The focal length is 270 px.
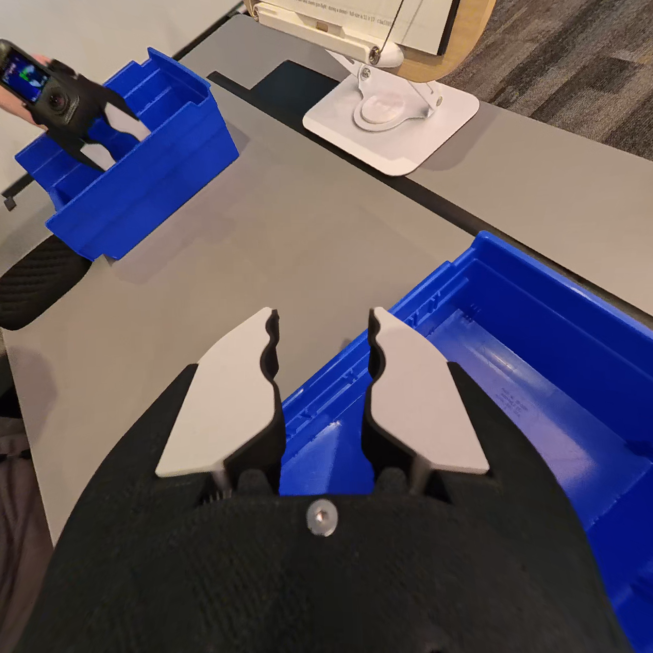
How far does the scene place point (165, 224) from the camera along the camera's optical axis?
17.52 inches

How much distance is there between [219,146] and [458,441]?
1.674 ft

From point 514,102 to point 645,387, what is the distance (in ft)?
5.501

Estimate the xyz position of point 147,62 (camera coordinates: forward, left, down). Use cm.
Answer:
(45.4, 29.7, -43.8)

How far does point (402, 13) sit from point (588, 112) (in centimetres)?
154.6

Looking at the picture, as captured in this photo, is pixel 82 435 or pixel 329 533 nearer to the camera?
pixel 329 533

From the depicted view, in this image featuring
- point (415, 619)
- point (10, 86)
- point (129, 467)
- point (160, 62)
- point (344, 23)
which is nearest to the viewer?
point (415, 619)

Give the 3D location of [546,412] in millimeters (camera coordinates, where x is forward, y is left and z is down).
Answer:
(235, -188, 74)

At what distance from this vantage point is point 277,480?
0.864ft

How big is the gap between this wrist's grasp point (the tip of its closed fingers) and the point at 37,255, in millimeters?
600

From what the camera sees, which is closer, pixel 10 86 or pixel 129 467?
pixel 129 467

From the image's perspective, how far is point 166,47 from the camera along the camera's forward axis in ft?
6.989

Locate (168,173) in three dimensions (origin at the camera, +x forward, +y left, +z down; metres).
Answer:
(0.402, 0.232, -0.224)

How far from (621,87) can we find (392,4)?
169.4cm

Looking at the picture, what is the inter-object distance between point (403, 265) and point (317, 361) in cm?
14.9

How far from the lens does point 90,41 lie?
1.882m

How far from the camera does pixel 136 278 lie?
41.7 cm

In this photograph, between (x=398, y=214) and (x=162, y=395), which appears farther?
(x=398, y=214)

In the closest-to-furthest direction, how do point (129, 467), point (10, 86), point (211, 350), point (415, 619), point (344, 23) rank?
point (415, 619), point (129, 467), point (211, 350), point (344, 23), point (10, 86)

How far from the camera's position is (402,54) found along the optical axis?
0.781 feet

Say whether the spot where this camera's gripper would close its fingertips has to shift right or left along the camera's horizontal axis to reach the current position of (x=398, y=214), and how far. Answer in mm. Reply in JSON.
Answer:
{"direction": "right", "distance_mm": 91}

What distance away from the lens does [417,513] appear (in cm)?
5.1

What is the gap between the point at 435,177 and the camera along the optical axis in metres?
0.351

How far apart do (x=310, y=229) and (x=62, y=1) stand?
111.98 inches

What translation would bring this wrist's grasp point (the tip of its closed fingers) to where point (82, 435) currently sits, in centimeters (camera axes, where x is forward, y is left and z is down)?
(19.9, 30.5, 14.3)

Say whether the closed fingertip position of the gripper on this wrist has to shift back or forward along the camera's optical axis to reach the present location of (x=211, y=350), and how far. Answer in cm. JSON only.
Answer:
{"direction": "back", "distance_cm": 4.6}

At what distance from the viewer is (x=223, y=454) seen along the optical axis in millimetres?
65
